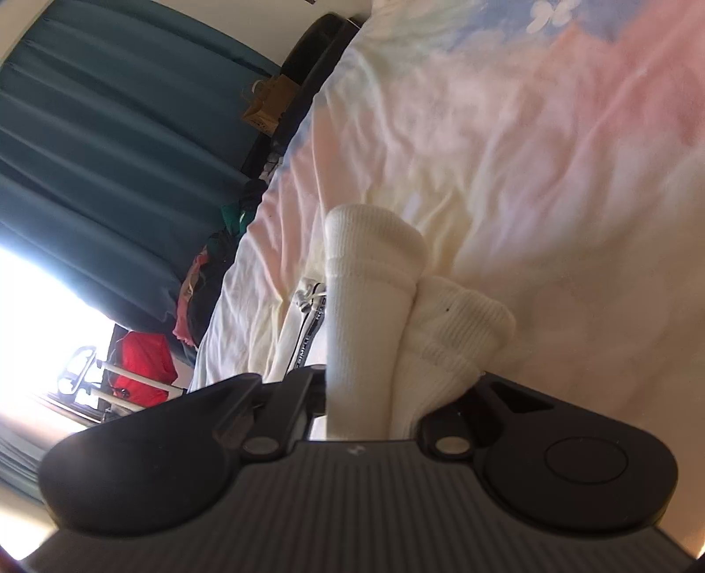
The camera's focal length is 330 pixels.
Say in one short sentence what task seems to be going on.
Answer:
The gripper is handling a piece of white ribbed fabric on a bed.
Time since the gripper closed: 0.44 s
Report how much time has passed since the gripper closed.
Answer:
0.44 s
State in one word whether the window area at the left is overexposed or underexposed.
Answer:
Overexposed
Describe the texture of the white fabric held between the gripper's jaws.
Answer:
Ribbed knit
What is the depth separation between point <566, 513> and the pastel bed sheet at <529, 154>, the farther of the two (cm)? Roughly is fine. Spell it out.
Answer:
Fourteen centimetres
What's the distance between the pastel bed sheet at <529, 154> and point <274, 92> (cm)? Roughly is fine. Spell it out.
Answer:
One hundred forty centimetres
